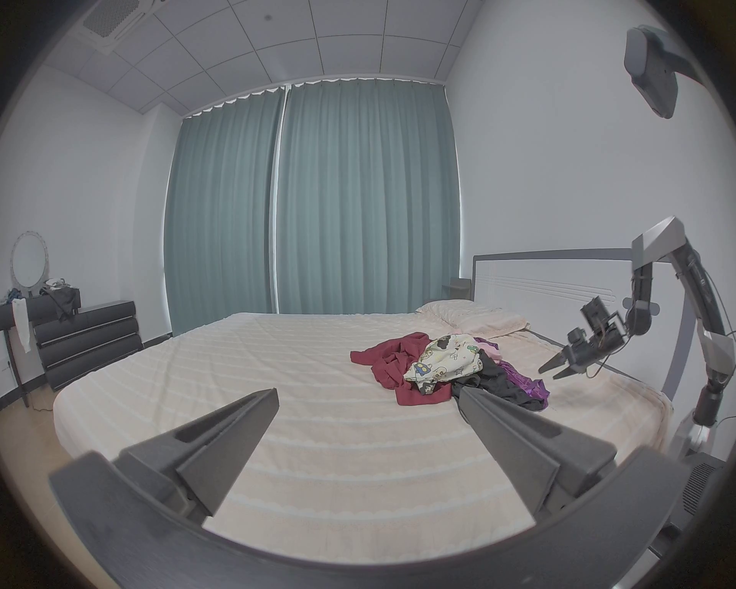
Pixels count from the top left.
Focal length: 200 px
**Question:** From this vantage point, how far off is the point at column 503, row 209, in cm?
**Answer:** 113 cm from the camera.

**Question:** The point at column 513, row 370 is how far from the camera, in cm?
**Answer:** Looks like 57 cm.

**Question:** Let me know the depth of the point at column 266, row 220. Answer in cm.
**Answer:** Depth: 175 cm.

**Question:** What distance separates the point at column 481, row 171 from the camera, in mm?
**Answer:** It's roughly 1308 mm from the lens.

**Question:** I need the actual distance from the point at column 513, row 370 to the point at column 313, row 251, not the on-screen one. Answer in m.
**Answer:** Estimated: 1.73 m.

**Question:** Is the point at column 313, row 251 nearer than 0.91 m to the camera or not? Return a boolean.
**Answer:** false

